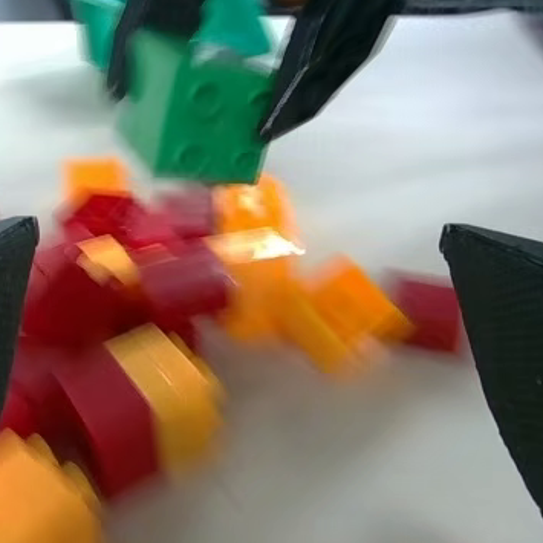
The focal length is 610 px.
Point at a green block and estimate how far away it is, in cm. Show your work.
Position in the image: (190, 113)
Edges: (183, 178), (205, 56)
Span in pixels = sqrt((205 - 183)^2 + (178 - 56)^2) = 124 px
True span ≈ 3.7 cm
Depth = focal length * true span / span in pixels = 610 * 3.7 / 124 = 18.2 cm
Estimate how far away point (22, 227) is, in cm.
9.7
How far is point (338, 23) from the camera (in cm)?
16.1
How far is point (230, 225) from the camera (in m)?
0.269
